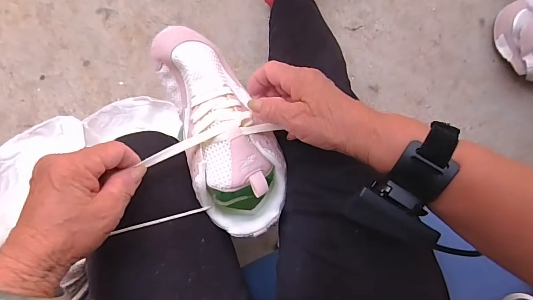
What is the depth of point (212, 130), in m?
0.307
